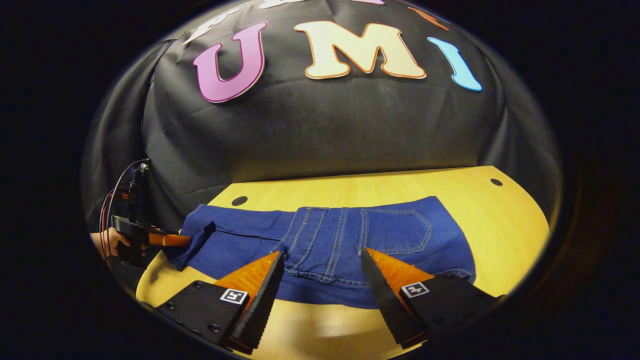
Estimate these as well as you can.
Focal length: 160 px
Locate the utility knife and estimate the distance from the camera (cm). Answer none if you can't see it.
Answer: none
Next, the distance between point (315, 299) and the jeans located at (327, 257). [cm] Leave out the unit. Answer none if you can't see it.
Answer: 7.6
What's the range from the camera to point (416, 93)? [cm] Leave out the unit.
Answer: 32.6
